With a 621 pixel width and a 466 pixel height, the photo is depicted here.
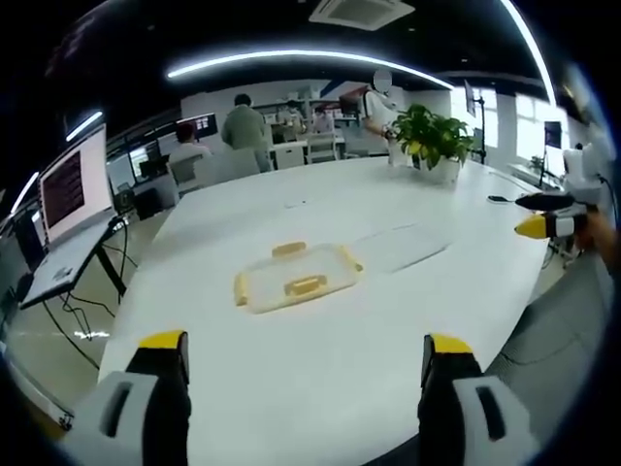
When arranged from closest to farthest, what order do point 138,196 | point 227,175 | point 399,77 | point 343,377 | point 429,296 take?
point 343,377, point 429,296, point 227,175, point 138,196, point 399,77

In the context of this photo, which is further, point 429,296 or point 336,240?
point 336,240

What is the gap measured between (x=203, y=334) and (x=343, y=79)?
696.7 centimetres

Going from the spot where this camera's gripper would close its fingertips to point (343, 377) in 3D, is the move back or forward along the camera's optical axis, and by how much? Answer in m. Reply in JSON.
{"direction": "forward", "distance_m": 0.057}

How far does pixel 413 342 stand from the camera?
201 millimetres

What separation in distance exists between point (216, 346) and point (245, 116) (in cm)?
252.7

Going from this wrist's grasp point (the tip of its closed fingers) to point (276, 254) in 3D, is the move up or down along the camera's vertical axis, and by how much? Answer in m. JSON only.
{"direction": "up", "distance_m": 0.026}

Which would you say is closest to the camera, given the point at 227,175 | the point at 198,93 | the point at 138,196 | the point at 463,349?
the point at 463,349

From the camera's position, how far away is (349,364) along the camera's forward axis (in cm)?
19.4

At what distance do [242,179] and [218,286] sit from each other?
88.2 centimetres

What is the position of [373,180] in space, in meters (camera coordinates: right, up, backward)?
(0.269, 0.249, -0.782)

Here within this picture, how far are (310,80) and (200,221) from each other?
20.541ft

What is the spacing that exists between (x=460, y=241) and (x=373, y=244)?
0.209 meters

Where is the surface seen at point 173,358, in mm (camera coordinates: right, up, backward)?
(-61, -53, -67)

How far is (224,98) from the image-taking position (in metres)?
4.172

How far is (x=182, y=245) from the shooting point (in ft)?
1.563

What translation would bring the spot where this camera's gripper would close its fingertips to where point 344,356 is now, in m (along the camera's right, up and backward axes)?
(0.045, -0.081, -0.079)

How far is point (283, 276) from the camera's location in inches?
13.20

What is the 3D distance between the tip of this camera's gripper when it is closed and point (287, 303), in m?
0.163

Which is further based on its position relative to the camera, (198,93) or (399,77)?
(399,77)

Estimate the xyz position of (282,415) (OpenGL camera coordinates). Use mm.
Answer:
(-24, -173, -148)

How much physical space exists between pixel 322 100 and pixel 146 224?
5773mm

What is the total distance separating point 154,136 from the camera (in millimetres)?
3646

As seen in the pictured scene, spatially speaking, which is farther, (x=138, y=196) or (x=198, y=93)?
(x=198, y=93)

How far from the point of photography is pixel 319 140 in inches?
116.60

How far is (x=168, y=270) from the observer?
0.382m

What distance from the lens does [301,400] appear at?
0.162 metres
